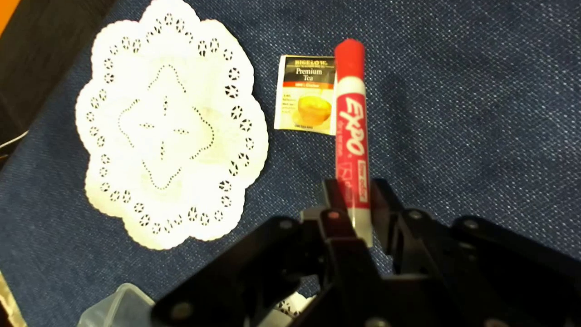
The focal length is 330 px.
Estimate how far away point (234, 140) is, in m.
0.31
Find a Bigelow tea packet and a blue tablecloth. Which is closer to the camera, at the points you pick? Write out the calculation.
Bigelow tea packet: at (305, 96), depth ≈ 27.9 cm
Blue tablecloth: at (463, 109), depth ≈ 23.9 cm
Comparison: 23.9 < 27.9
Closer: blue tablecloth
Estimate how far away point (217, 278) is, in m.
0.09
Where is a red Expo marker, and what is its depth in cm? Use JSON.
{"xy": [352, 132], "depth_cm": 17.8}
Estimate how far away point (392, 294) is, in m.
0.08
